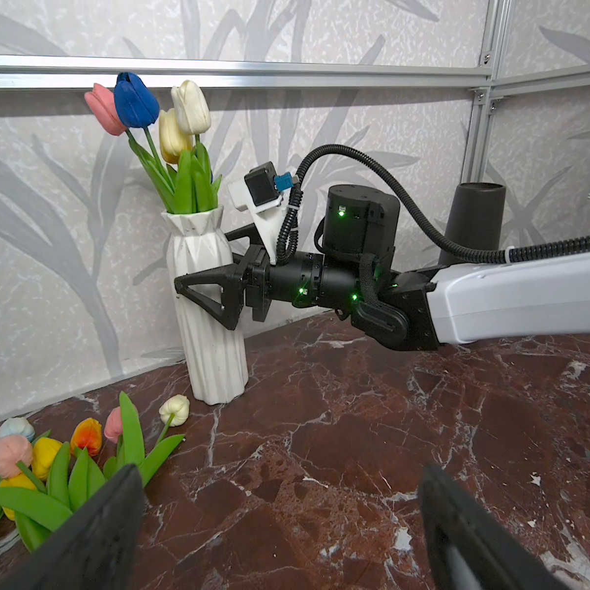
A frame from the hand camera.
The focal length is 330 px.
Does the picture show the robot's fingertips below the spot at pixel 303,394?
Yes.
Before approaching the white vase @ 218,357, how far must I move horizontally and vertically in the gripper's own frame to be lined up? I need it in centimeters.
You'd move 7.4 centimeters to the left and 17.1 centimeters down.
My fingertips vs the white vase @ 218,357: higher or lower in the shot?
The fingertips are lower in the shot.
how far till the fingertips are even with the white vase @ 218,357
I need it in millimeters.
Roughly 285 millimeters.
